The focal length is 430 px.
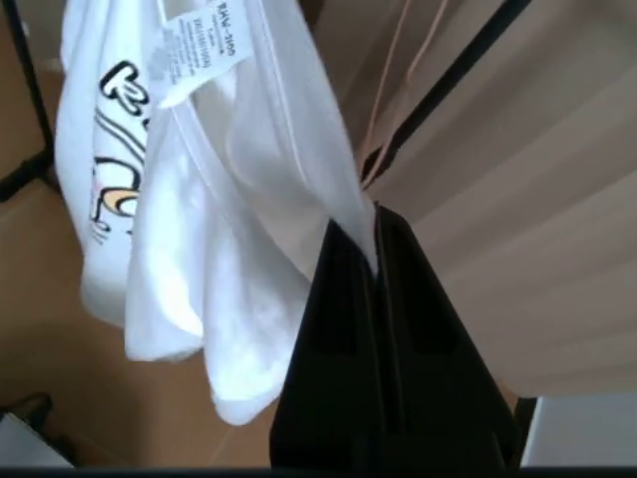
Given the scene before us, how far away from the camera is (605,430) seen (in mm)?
1123

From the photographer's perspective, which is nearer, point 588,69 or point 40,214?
point 588,69

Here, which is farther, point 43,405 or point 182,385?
point 182,385

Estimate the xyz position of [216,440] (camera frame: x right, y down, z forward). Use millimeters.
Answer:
(-262, 524, 1118)

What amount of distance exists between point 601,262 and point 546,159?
273 millimetres

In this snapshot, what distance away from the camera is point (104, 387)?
1.080 metres

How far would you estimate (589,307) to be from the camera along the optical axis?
3.187 ft

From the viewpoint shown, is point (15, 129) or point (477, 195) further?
point (15, 129)

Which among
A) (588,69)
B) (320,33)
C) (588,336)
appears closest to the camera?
(588,69)

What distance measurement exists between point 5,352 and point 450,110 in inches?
45.23

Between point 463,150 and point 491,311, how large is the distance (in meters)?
0.551

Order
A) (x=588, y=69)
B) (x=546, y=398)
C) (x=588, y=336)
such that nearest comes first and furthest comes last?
(x=588, y=69)
(x=588, y=336)
(x=546, y=398)

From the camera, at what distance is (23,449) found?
778 millimetres

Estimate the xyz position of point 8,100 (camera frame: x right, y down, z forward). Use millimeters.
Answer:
(-912, -409, 1283)

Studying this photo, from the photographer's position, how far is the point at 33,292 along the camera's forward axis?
1111mm

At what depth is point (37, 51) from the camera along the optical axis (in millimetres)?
1363

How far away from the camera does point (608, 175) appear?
720mm

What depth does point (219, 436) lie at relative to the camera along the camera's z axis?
112.2 cm

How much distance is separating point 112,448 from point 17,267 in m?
0.518

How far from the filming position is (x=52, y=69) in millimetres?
1366

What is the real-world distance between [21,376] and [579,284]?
1.316m

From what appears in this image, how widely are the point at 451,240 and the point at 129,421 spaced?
3.026 feet

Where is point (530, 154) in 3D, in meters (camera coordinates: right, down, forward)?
(0.394, -0.156, 0.777)
